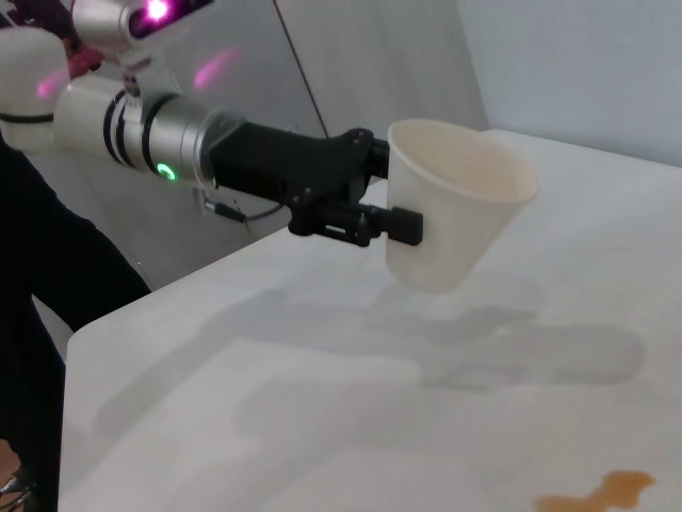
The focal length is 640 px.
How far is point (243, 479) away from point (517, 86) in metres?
0.57

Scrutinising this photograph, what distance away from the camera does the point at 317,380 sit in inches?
19.53

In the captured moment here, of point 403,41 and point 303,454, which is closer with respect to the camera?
point 303,454

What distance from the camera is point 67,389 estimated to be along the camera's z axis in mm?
619

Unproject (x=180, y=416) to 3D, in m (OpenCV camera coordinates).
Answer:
(-0.133, 0.126, 0.514)

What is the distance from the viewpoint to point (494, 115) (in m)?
0.85

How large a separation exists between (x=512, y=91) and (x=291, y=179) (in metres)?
0.51

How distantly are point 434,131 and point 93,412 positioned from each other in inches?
15.18

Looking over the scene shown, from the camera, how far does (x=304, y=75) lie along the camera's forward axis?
1.73 m

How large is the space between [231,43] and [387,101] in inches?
18.85

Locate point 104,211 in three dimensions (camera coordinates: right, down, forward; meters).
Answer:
(-0.662, -0.125, 1.769)

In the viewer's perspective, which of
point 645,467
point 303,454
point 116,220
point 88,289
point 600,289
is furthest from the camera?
point 116,220

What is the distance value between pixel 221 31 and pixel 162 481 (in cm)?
140.1

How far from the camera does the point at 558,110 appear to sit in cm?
73.2

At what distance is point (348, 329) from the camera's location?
54.5 centimetres

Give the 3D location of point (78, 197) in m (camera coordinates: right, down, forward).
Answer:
(-0.709, -0.157, 1.710)

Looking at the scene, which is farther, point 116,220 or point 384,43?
point 116,220

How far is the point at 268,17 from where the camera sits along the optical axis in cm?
164.5

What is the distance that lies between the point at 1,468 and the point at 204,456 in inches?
60.95

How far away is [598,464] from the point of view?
13.69 inches

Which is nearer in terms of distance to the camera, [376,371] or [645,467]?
[645,467]

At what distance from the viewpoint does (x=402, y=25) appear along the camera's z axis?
1265 millimetres

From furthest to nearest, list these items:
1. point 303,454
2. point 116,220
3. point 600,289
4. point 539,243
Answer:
point 116,220 → point 539,243 → point 600,289 → point 303,454
